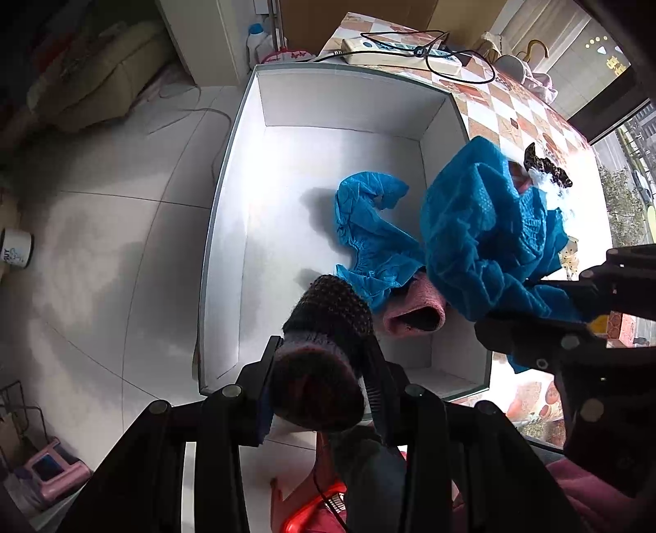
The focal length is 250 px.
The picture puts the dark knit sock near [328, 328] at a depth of 109 mm.
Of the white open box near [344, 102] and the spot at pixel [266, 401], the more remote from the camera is the white open box near [344, 102].
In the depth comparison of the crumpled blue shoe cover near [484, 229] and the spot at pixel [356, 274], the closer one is the crumpled blue shoe cover near [484, 229].
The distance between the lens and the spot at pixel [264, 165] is 256 mm.
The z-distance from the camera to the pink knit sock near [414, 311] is 200 mm.
